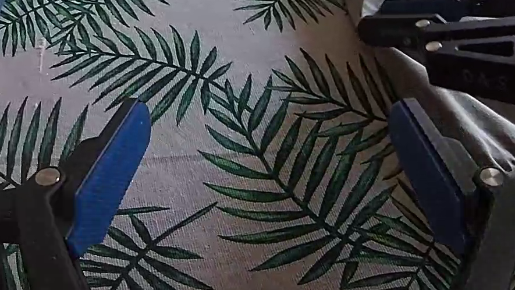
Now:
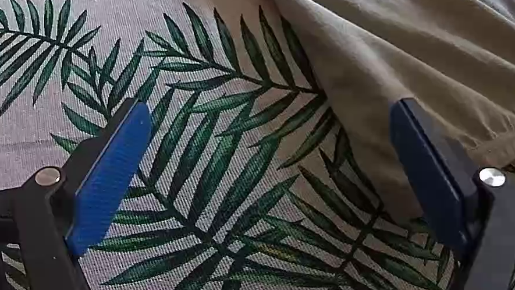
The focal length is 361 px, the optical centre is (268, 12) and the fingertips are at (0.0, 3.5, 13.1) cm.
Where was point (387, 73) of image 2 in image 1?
[462, 112]
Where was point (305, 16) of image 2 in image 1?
[401, 66]
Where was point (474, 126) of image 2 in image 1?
out of view
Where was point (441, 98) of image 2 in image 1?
[495, 131]
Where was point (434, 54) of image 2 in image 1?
[490, 97]
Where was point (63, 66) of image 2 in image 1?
[202, 94]
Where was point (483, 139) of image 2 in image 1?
out of view
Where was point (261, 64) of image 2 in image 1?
[366, 101]
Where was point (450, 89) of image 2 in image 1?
[502, 125]
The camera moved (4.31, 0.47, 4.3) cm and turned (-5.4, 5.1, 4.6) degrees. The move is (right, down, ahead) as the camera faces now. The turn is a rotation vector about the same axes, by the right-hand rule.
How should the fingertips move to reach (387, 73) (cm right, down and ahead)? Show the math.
Match in image 1: (462, 112)
Lens distortion: too large to triangulate
Estimated depth ~ 14.2 cm
Right of the camera ~ 4.9 cm
Down from the camera ~ 2.5 cm
Offset = (right, down, depth) - fingertips = (4.9, 2.5, 14.2) - (0.0, 3.5, 13.1) = (4.9, -1.0, 1.1) cm
Between the fingers? maybe
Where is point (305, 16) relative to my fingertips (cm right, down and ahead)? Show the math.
Match in image 1: (401, 66)
Lens distortion: too large to triangulate
Estimated depth ~ 16.4 cm
Right of the camera = (x - centre x) * depth / focal length = (305 - 268) * 16.4 / 361 = 1.7 cm
Down from the camera = (y - centre y) * depth / focal length = (16 - 12) * 16.4 / 361 = 0.2 cm
Offset = (right, down, depth) - fingertips = (1.7, 0.2, 16.4) - (0.0, 3.5, 13.1) = (1.7, -3.3, 3.3) cm
Between the fingers? no
